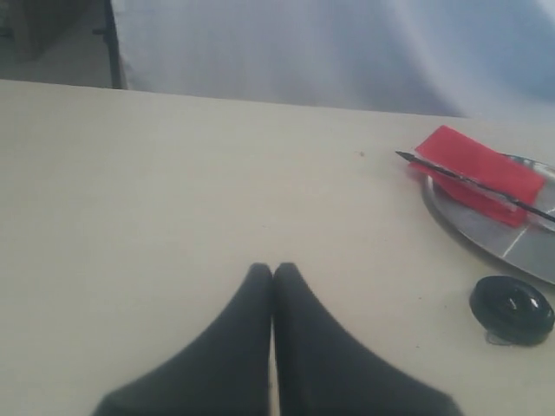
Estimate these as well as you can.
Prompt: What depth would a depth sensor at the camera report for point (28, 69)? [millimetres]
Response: Approximately 2306 mm

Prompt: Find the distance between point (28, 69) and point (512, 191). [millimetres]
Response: Approximately 2488 mm

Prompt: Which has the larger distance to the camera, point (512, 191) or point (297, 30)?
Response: Point (297, 30)

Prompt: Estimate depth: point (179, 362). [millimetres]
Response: Approximately 67 mm

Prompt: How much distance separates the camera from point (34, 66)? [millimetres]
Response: Approximately 2361 mm

